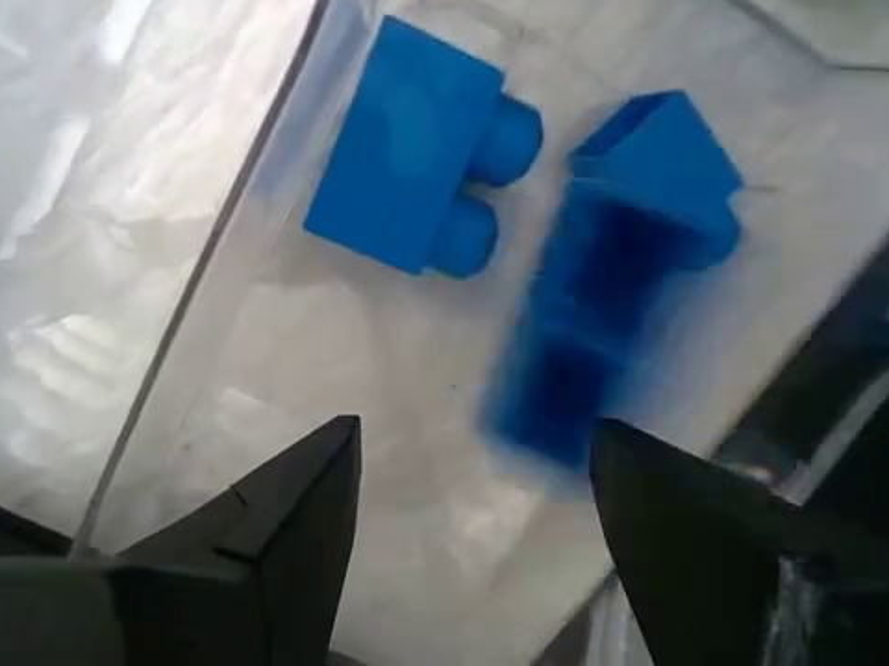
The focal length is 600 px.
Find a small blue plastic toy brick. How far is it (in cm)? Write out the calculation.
Location: (436, 132)
Edge pixels: (385, 263), (472, 57)
Apparent span = √((472 − 385)² + (263 − 57)²) = 224 px
Real span ≈ 6.5 cm
Depth = focal length × real span / apparent span = 600 × 6.5 / 224 = 17.4 cm
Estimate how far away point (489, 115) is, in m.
0.178
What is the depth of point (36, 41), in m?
0.189
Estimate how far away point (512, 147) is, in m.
0.183
